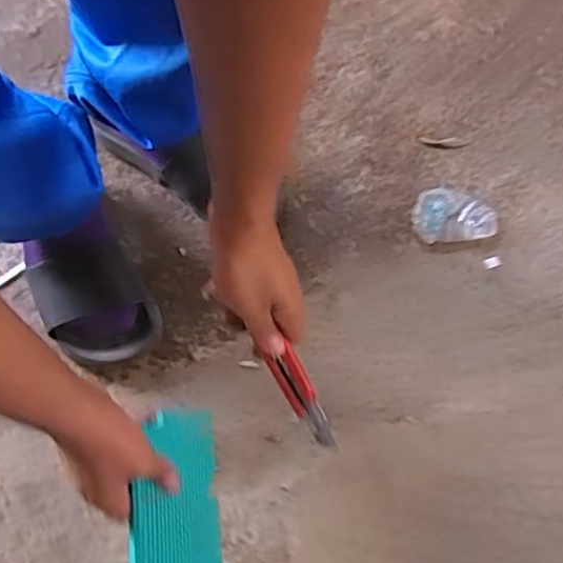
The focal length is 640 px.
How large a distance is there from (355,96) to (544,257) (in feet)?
1.124

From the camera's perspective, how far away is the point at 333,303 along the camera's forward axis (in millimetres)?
773

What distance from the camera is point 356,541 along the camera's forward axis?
647mm

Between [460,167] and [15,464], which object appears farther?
[460,167]

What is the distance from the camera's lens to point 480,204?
0.804 meters

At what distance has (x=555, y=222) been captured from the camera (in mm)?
798

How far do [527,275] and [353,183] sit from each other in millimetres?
250

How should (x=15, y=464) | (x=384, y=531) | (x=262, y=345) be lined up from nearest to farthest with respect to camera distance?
(x=262, y=345) → (x=384, y=531) → (x=15, y=464)

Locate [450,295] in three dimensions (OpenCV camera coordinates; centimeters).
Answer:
(20.6, 1.7, 76.6)

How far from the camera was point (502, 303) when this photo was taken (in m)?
0.747

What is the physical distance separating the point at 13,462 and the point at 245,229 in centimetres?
42.6

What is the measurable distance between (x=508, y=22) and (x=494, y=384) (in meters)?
0.524

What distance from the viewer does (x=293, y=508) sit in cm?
67.3

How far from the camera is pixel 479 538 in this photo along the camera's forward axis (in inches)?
24.88

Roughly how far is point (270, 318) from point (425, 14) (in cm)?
61.3

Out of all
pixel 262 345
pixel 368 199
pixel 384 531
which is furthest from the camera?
pixel 368 199

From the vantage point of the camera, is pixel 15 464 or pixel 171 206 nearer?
pixel 15 464

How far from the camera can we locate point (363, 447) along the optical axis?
0.694 meters

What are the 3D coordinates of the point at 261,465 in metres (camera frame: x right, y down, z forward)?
(-0.022, 0.203, 0.699)

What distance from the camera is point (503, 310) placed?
74.0 centimetres

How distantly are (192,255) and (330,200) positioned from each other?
0.614 ft

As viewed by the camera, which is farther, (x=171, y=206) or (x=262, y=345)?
(x=171, y=206)

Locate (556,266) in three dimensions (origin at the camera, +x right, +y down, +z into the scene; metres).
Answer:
(0.337, -0.019, 0.763)
